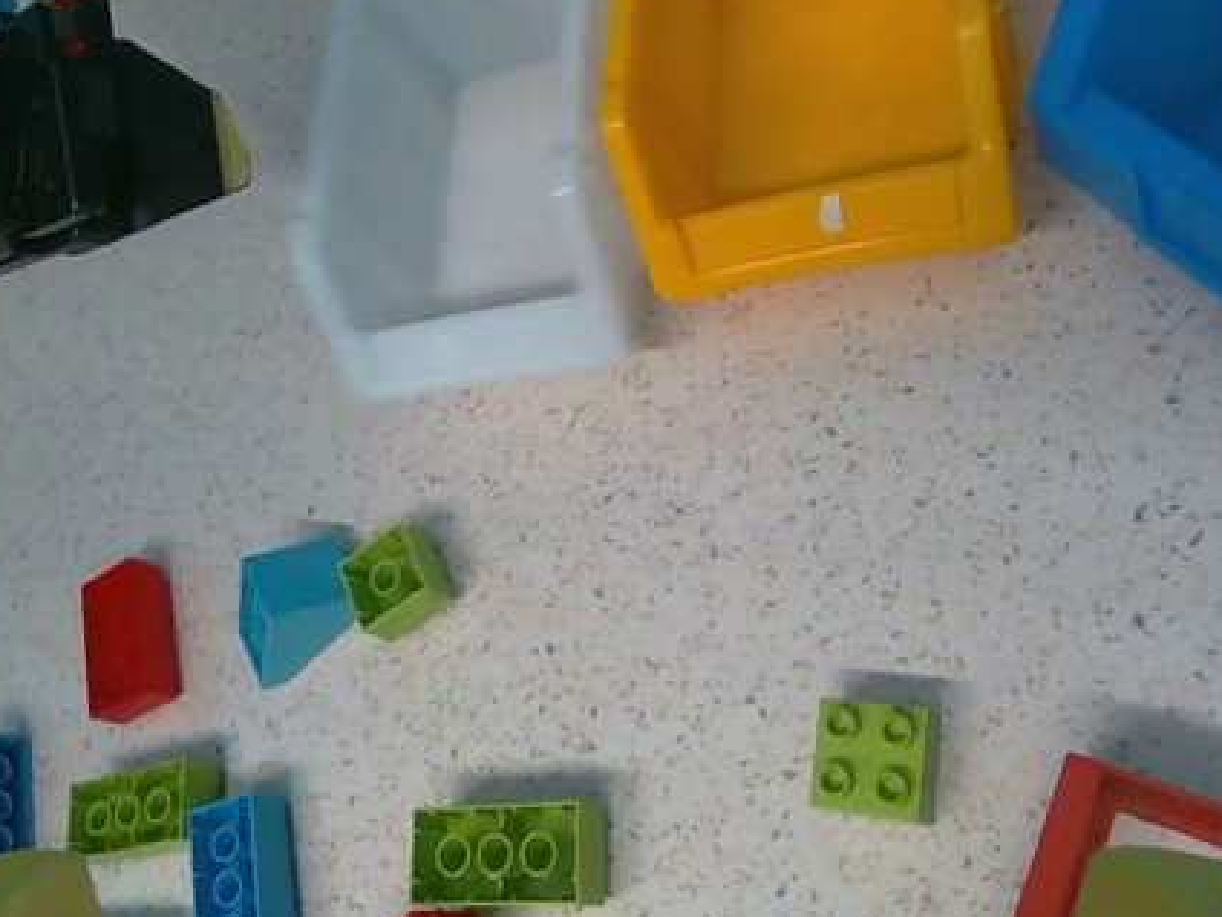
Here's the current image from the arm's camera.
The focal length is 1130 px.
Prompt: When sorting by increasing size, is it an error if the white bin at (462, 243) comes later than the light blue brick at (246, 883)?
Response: no

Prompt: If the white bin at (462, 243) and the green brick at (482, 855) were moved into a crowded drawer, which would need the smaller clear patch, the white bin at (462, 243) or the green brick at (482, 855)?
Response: the green brick

